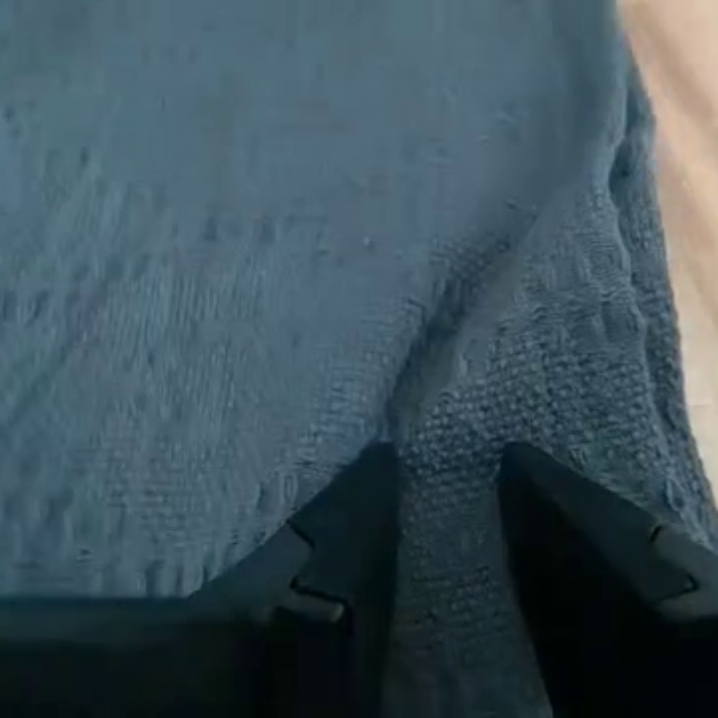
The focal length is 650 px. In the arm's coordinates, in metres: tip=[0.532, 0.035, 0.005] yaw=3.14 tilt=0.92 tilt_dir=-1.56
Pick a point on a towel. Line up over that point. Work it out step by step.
Towel: pixel (156, 280)
Where the gripper would land: (457, 477)
Error right in the image ≈ -0.057 m
Error up in the image ≈ 0.038 m
Image right, in the arm's axes = (cos(yaw), sin(yaw)) = (cos(3.14), sin(3.14)) = (-1.000, 0.002)
Image up, in the arm's axes = (-sin(yaw), cos(yaw)) = (-0.002, -1.000)
Move = error right * image right + error up * image up = -0.057 * (-1.000, 0.002) + 0.038 * (-0.002, -1.000) = (0.057, -0.038) m
New position = tip + move = (0.532, 0.035) + (0.057, -0.038) = (0.589, -0.003) m
Distance to move = sqrt(0.057^2 + (-0.038)^2) = 0.069 m
Already lined up (within 0.02 m)? 0.069 >= 0.02, so no
